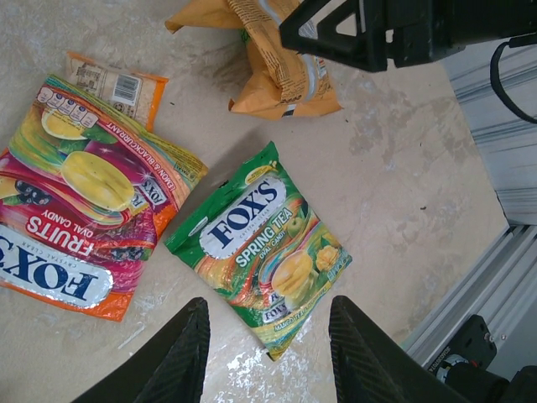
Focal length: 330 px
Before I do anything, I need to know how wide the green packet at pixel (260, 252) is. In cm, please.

around 14.9 centimeters

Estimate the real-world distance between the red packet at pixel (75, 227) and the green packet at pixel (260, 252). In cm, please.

around 14.8 centimeters

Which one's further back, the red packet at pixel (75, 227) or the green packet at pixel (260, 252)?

the green packet

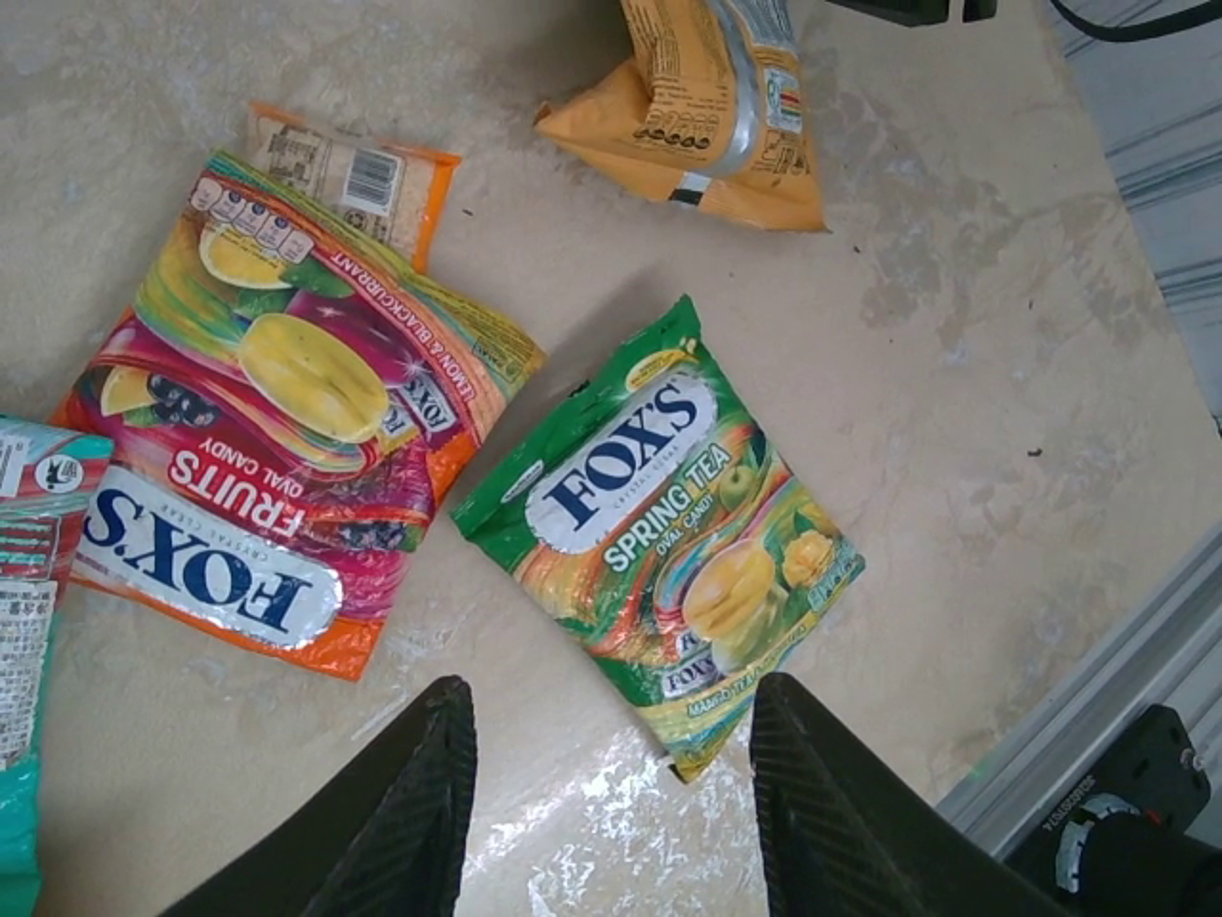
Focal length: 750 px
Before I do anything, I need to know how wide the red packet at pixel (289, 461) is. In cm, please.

around 12.3 centimeters

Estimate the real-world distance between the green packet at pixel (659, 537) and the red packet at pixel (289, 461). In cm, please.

around 14.3 centimeters

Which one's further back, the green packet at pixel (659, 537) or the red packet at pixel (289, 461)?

the green packet

